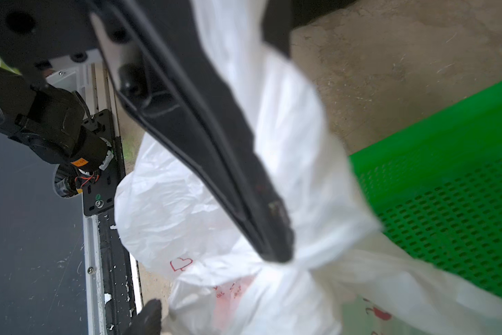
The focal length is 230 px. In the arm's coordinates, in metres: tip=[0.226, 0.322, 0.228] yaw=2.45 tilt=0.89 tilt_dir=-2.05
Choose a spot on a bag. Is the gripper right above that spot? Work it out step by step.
Bag: at (282, 328)
Where the gripper would land: (265, 294)
Gap right in the picture ≈ 0.025 m
Gap up in the picture ≈ 0.000 m
Picture right, in the arm's axes = (cos(yaw), sin(yaw)) = (cos(2.45), sin(2.45)) = (-0.770, 0.638)
Picture up, in the arm's axes = (-sin(yaw), cos(yaw)) = (-0.638, -0.770)
Move = gap right × picture right + gap up × picture up = 0.025 × (-0.770, 0.638) + 0.000 × (-0.638, -0.770) = (-0.019, 0.016) m
Target = tip + move = (0.226, 0.322) + (-0.019, 0.016) = (0.207, 0.338) m
Length of the move = √((-0.019)² + 0.016²) = 0.025 m
Lined up (within 0.02 m)? 0.025 ≥ 0.02, so no
